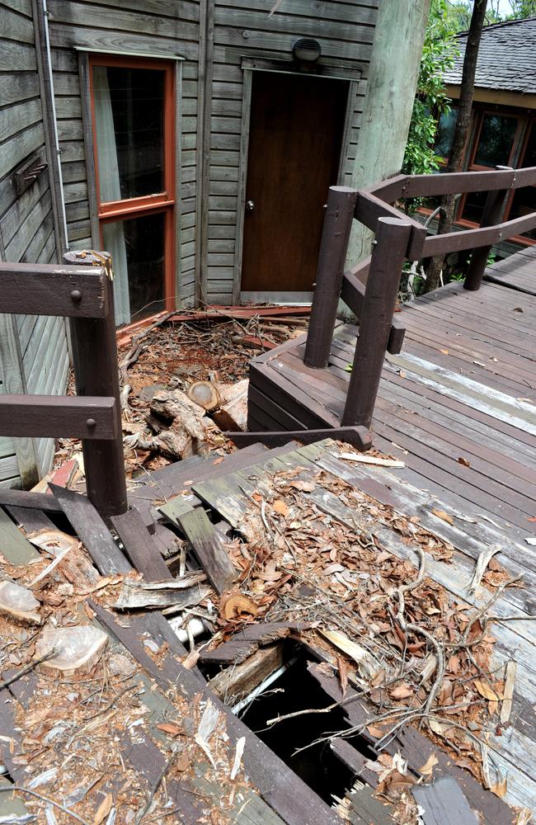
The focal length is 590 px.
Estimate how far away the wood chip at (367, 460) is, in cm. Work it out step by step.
Endpoints: (338, 455), (404, 466)
True size ≈ 38.4 cm
Size in pixels = √((404 − 338)² + (466 − 455)²) = 67 px
Depth = focal length × true size ÷ size in pixels = 590 × 38.4 ÷ 67 = 338.1 cm
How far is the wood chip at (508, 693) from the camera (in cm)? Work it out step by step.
Endpoints: (512, 660), (504, 725)
True size ≈ 23.4 cm
Size in pixels = √((512 − 504)² + (725 − 660)²) = 65 px
Depth = focal length × true size ÷ size in pixels = 590 × 23.4 ÷ 65 = 212.4 cm
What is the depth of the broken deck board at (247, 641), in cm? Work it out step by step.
Endpoints: (201, 659), (306, 623)
True size ≈ 42.1 cm
Size in pixels = √((306 − 201)² + (659 − 623)²) = 111 px
Depth = focal length × true size ÷ size in pixels = 590 × 42.1 ÷ 111 = 223.8 cm
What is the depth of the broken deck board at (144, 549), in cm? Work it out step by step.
Endpoints: (128, 509), (165, 581)
True size ≈ 34.4 cm
Size in pixels = √((165 − 128)² + (581 − 509)²) = 81 px
Depth = focal length × true size ÷ size in pixels = 590 × 34.4 ÷ 81 = 250.6 cm
